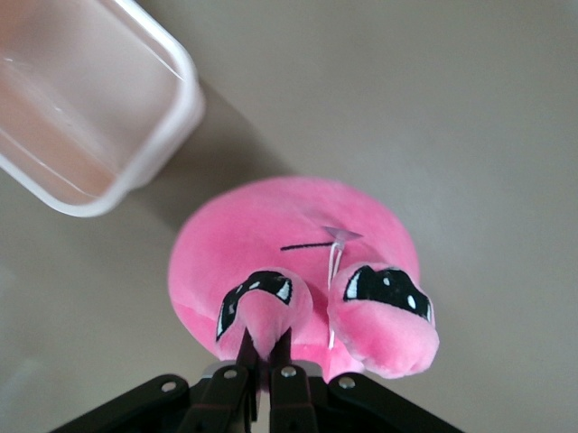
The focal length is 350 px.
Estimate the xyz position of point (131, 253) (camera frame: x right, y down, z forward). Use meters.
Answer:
(-0.253, 0.056, 0.552)

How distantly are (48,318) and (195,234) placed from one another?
0.506 metres

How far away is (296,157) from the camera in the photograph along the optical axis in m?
0.516

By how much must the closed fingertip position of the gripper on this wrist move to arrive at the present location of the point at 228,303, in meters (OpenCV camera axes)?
(-0.019, -0.018, 0.006)

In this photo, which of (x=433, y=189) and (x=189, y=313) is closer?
(x=189, y=313)

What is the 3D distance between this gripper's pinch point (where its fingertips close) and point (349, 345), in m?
0.039

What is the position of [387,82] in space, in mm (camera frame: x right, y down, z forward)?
(137, -192, 493)

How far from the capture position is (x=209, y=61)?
19.73 inches

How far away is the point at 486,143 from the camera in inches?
19.58

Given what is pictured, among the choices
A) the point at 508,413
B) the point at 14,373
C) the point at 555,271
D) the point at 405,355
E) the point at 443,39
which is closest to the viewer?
the point at 405,355

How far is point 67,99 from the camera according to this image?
518mm

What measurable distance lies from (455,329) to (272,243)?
1.473ft

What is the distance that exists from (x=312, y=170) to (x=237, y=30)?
22.5 cm

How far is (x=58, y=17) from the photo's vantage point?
19.77 inches

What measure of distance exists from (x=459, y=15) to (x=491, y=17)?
0.143 feet

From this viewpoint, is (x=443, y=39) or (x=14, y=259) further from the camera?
(x=14, y=259)

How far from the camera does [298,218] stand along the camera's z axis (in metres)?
0.230

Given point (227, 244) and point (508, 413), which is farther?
point (508, 413)

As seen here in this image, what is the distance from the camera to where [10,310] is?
22.80 inches

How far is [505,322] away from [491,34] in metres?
0.422

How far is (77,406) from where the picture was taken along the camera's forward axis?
601mm

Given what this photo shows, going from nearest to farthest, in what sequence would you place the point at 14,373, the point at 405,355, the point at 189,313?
the point at 405,355
the point at 189,313
the point at 14,373

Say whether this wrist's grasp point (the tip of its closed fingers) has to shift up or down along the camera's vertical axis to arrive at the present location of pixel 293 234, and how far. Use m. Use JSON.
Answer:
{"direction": "up", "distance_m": 0.049}

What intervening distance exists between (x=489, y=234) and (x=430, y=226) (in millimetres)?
88

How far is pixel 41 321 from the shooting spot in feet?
1.900

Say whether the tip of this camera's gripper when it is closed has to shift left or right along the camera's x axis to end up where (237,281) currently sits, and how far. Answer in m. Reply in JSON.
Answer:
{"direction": "left", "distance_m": 0.021}

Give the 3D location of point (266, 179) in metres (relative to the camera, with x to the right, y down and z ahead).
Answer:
(-0.036, -0.058, 0.522)
